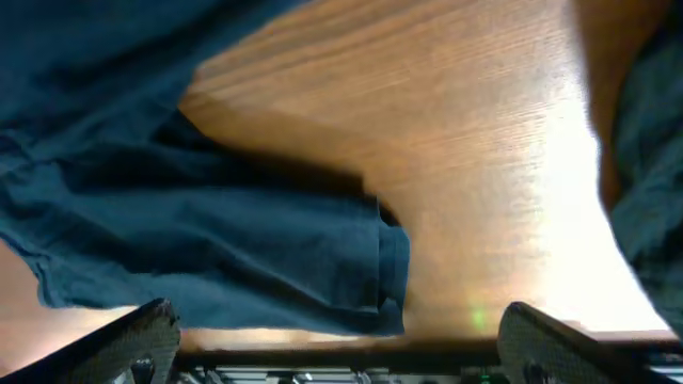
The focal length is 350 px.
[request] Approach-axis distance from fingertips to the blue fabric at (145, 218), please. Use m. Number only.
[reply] 0.200
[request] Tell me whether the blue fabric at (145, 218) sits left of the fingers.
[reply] yep
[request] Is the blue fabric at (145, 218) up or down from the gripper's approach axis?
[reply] down
